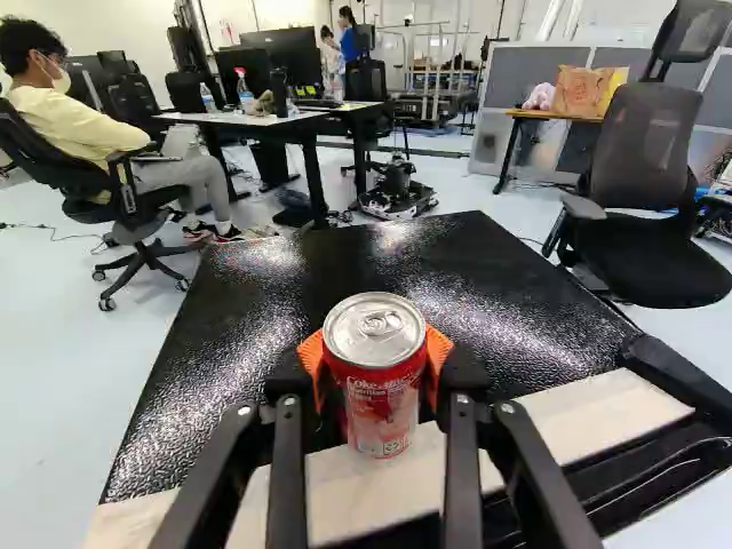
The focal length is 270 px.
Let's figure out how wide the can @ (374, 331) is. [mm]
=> About 43 mm.
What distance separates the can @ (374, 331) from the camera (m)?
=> Its depth is about 0.139 m.
